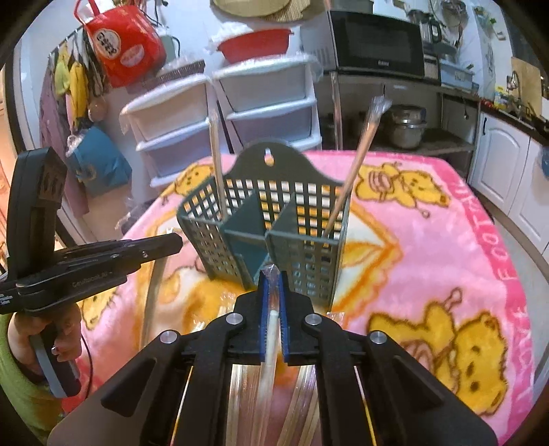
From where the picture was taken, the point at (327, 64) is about 62.2 cm away.
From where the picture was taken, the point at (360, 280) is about 24.0 cm away.
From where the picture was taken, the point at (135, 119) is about 59.0 cm away.
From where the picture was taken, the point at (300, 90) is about 63.6 cm away.
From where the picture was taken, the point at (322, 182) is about 20.5 cm away.
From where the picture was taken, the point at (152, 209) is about 49.0 cm away.
